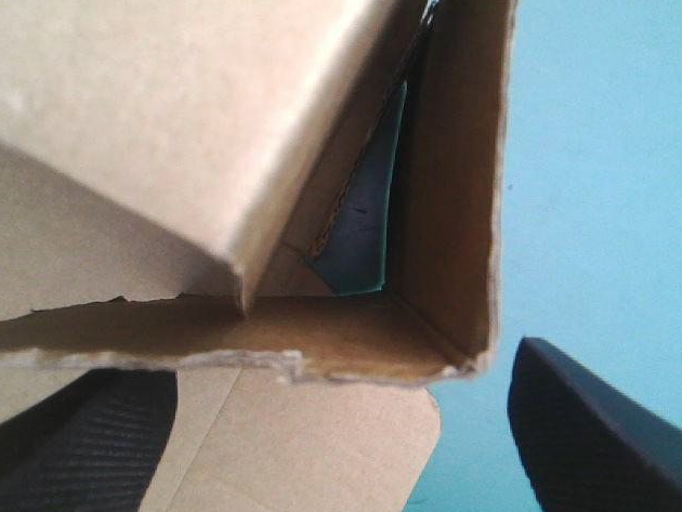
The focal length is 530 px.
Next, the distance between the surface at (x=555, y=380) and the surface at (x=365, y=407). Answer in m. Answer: 0.169 m
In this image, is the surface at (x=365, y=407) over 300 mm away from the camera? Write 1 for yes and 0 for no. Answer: 0
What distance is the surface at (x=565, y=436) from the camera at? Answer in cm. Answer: 9.9 cm
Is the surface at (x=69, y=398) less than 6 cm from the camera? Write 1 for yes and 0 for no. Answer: 0
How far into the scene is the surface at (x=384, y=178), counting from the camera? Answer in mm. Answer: 253 mm
